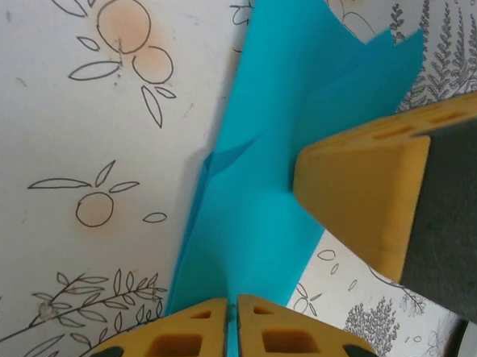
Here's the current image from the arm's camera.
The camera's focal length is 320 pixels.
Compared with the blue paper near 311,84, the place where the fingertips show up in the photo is lower.
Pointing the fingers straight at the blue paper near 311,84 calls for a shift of 1.0 inches right and 2.4 inches up.
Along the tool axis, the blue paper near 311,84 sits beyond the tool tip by 1.5 inches.
